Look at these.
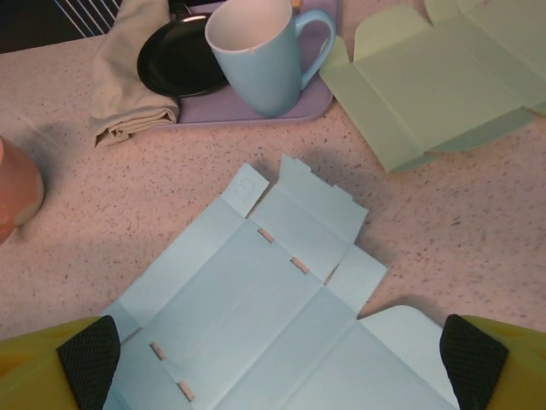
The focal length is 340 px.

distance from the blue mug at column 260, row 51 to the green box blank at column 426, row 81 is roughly 18 cm
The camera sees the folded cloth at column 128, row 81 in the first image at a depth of 43 cm.
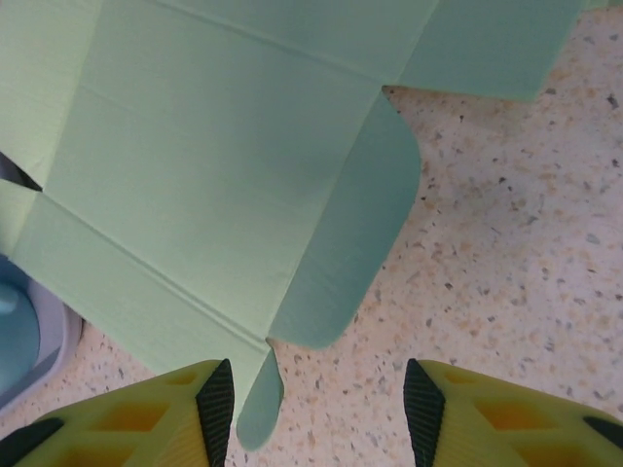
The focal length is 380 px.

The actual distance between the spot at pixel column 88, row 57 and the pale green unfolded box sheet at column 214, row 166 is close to 9 cm.
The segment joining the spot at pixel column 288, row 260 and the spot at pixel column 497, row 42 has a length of 10 cm.
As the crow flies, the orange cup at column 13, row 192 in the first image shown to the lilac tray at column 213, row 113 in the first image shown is 24 cm.
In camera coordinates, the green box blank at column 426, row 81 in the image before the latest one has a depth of 34 cm.
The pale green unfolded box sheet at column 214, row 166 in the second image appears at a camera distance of 15 cm.
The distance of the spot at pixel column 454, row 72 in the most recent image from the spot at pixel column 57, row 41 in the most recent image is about 17 cm.
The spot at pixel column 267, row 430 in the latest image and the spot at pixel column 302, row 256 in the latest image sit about 8 cm from each other.
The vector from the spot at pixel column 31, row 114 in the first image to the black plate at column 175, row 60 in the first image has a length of 26 cm.
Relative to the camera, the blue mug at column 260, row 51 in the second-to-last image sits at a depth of 29 cm.
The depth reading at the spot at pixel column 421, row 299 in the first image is 27 cm.
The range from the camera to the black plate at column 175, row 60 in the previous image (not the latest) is 44 cm.
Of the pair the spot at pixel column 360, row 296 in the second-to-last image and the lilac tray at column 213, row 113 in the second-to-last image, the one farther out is the lilac tray at column 213, row 113 in the second-to-last image.
